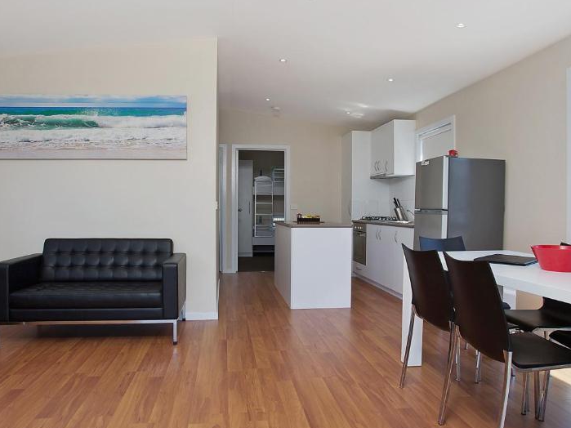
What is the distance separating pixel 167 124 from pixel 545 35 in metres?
3.26

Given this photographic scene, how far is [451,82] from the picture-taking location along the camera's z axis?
491cm

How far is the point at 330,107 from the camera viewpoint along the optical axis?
6.52 metres

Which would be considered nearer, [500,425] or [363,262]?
[500,425]

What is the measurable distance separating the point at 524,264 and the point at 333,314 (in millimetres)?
2437

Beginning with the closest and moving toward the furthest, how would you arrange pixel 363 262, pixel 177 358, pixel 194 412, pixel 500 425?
pixel 500 425, pixel 194 412, pixel 177 358, pixel 363 262

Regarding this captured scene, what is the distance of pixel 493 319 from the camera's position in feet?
6.11

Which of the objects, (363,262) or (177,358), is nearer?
(177,358)

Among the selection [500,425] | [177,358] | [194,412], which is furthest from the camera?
[177,358]

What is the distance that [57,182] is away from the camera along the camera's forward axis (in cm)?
414

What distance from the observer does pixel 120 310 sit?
3.42 metres

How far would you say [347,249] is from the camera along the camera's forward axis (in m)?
4.85

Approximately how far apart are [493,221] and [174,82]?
334 centimetres

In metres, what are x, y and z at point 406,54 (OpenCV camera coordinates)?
(1.12, -1.49, 4.19)

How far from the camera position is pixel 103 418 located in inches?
87.7

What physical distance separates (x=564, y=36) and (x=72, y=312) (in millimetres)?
4384

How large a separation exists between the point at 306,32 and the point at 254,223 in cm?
696

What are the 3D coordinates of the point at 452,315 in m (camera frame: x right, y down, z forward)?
(0.86, 0.53, 2.37)

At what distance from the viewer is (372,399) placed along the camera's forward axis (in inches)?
98.6

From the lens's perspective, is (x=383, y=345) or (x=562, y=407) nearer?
(x=562, y=407)

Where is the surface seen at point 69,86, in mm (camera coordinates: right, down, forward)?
(-2031, -1192, 4127)

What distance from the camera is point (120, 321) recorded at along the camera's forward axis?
135 inches

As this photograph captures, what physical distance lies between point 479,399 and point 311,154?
554 cm
